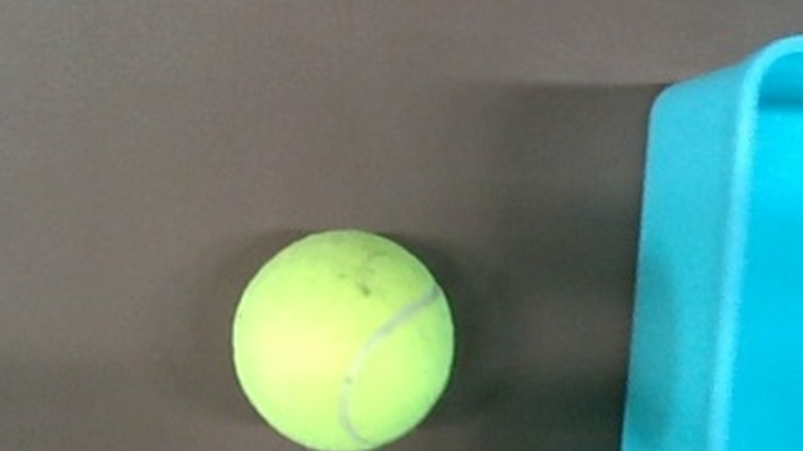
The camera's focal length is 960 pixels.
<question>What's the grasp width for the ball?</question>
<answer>Looks like 6.4 cm.</answer>
